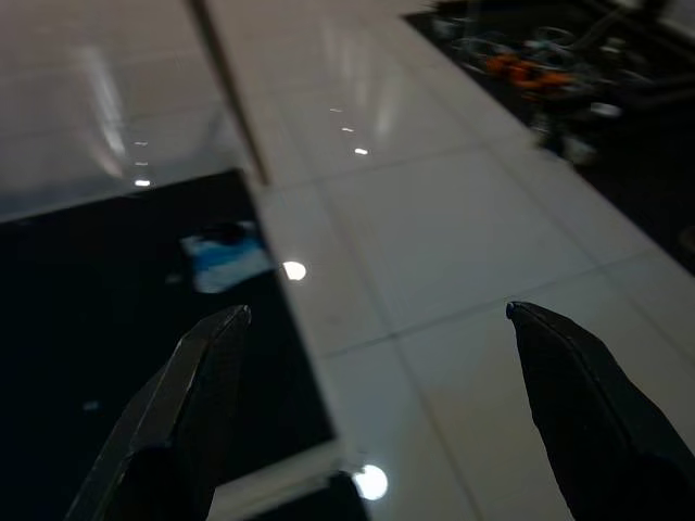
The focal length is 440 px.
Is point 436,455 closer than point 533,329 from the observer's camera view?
No

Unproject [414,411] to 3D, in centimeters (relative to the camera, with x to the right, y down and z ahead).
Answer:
(12.3, 28.7, 81.1)

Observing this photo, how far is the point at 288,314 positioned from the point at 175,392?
0.88 meters

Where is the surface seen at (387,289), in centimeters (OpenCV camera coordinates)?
(8.8, 7.5, 98.6)

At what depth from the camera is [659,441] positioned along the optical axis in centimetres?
6.7

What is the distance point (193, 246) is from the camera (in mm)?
1069

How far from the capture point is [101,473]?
0.06 metres

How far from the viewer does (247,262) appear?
103.2cm

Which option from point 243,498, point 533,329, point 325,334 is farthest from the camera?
point 325,334

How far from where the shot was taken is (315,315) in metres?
0.94

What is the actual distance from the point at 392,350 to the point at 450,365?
0.379 feet

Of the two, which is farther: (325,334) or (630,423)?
(325,334)

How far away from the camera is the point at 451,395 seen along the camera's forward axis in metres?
0.83

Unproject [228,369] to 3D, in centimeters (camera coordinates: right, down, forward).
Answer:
(-2.5, 2.4, 9.2)

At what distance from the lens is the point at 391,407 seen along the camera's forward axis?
817 mm

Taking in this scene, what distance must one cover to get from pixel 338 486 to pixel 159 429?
746 millimetres

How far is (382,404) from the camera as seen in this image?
0.82 m

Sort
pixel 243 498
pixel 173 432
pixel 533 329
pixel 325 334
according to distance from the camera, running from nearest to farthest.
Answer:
pixel 173 432 < pixel 533 329 < pixel 243 498 < pixel 325 334

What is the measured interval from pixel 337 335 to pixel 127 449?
854mm

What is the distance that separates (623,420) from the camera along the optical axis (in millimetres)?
70

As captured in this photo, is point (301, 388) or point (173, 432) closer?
point (173, 432)

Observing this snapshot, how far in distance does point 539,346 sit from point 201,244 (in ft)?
3.46

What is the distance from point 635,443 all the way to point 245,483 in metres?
0.77
